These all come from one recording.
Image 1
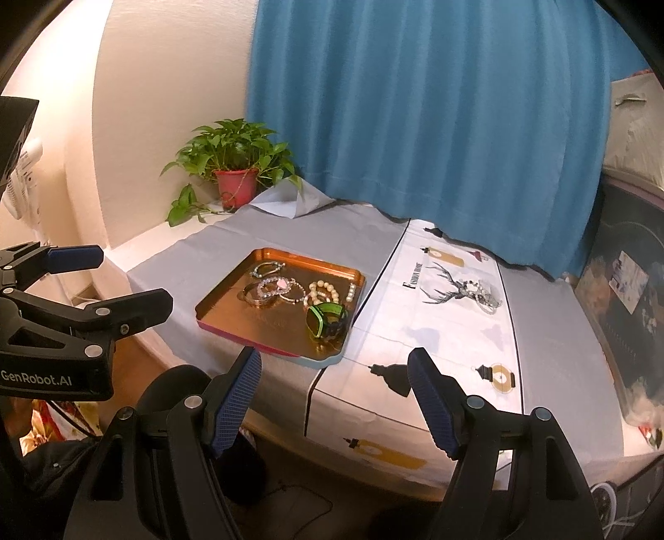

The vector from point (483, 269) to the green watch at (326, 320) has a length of 51.7 cm.
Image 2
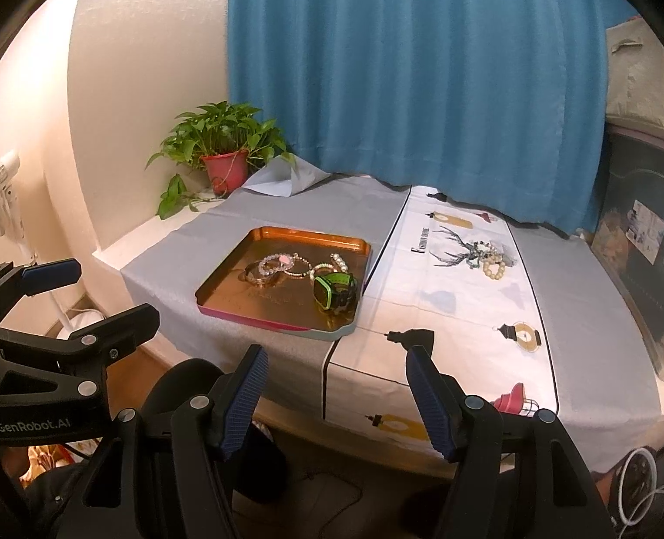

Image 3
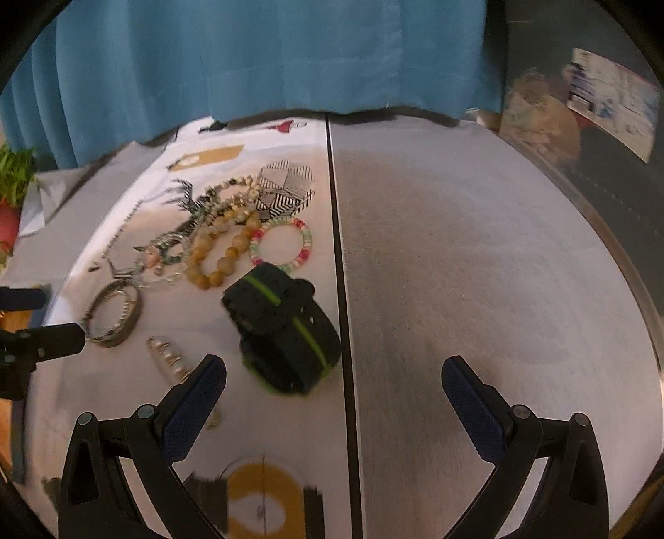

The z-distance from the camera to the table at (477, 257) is 17.8 cm.
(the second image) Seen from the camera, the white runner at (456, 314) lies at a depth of 37.4 cm.
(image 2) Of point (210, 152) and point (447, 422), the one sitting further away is point (210, 152).
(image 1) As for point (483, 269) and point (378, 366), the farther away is point (483, 269).
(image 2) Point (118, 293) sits 56.4 cm from the camera.
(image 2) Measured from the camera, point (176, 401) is 25.6 cm away.
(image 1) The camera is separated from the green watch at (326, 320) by 36.7 cm.
